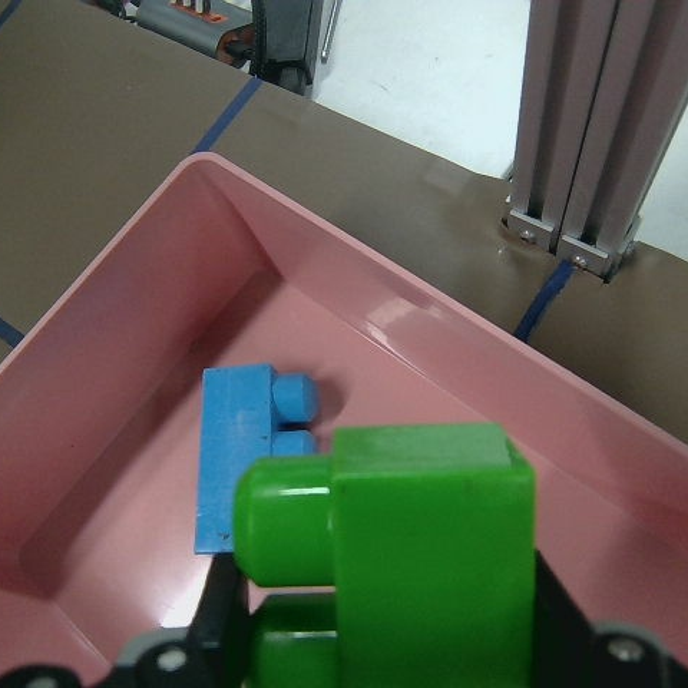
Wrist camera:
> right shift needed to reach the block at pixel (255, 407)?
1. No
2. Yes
1.
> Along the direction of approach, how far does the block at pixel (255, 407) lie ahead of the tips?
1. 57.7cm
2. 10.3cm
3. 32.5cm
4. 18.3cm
4.
